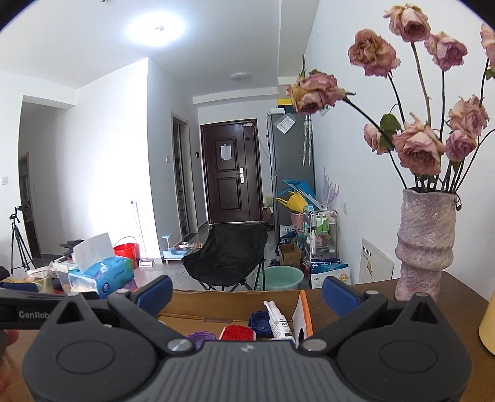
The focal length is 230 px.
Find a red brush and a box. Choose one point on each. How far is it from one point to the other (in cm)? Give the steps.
Red brush: at (232, 332), depth: about 32.8 cm
Box: at (289, 251), depth: about 223.8 cm
Offset across the image: about 44.3 cm
Depth offset = 223.8 - 32.8 = 191.0 cm
Straight-line distance = sqrt(offset across the image^2 + depth offset^2) = sqrt(44.3^2 + 191.0^2) = 196.1 cm
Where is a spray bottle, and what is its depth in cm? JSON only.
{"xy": [281, 330], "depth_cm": 33.4}
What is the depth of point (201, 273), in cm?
151.6
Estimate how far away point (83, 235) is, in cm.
274.9
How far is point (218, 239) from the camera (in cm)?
175.6
